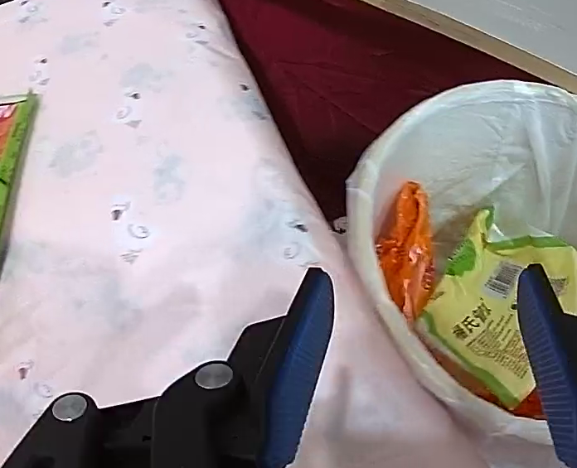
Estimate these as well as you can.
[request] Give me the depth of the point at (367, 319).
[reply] 24.8 cm.
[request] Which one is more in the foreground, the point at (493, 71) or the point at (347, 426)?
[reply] The point at (347, 426).
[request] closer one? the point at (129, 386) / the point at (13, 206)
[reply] The point at (129, 386).
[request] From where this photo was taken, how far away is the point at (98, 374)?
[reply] 23.7 cm.
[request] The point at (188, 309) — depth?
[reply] 25.5 cm.
